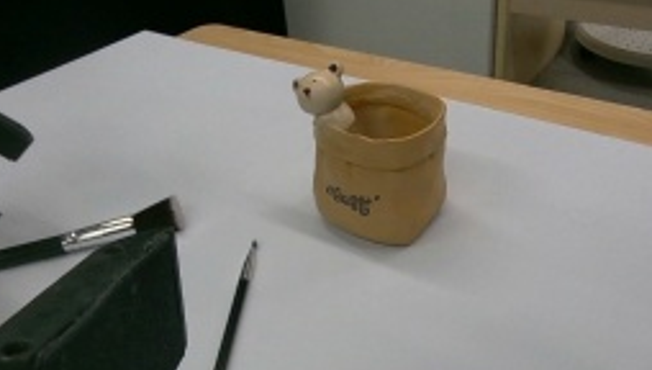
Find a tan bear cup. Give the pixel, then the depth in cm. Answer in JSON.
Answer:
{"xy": [378, 163], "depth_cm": 30.6}

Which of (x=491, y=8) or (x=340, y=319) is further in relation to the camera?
(x=491, y=8)

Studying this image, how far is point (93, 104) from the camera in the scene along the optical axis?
1.856 ft

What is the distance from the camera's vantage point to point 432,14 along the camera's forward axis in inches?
63.90

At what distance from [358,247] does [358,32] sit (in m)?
1.560

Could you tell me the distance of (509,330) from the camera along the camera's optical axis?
0.276 m

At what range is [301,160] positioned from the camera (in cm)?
43.6

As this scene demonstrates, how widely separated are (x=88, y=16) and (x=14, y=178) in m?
1.158

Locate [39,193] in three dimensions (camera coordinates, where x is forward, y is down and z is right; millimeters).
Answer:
(440, 8, -213)

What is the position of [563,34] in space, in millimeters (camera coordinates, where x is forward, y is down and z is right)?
(2025, -558, 884)

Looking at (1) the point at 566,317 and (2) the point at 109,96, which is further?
(2) the point at 109,96

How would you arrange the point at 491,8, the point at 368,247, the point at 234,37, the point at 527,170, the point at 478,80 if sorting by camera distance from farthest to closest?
the point at 491,8, the point at 234,37, the point at 478,80, the point at 527,170, the point at 368,247

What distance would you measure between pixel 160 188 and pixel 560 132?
310 mm

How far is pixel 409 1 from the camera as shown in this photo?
1.645 m

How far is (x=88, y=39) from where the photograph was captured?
1502mm

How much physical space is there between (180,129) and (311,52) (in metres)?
0.226

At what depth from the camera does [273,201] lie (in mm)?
395

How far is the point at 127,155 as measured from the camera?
1.556 feet
